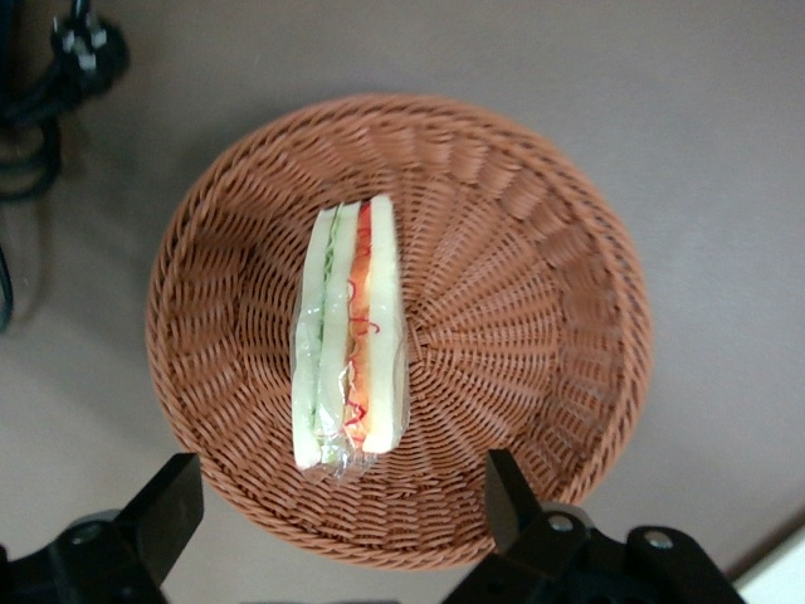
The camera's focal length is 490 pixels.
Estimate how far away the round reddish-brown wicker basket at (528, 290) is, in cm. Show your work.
True size ≈ 28.9 cm
Opposite edges: (186, 447), (609, 209)
Size in the image = sqrt((609 - 186)^2 + (447 - 209)^2) = 485 px
Distance from the camera = focal length * true size / size in the image = 490 * 28.9 / 485 = 29.2 cm
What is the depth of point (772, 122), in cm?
28.8
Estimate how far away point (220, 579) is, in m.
0.405
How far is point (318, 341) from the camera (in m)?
0.238
